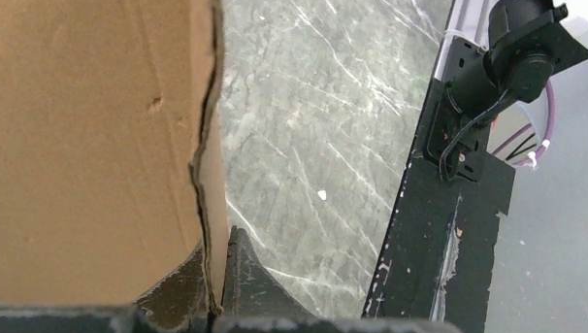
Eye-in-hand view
The camera sees pixel x=179, y=314 at a depth of 0.07 m.
For pixel x=336, y=48 versus pixel x=290, y=196, the deeper object is pixel x=336, y=48.
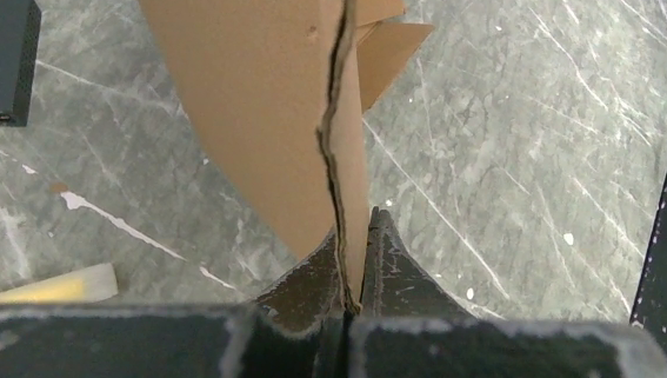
The camera sees pixel x=617, y=273 at a depth of 0.42 m.
For pixel x=20, y=86 versus pixel x=438, y=66, the deeper object is pixel x=438, y=66.
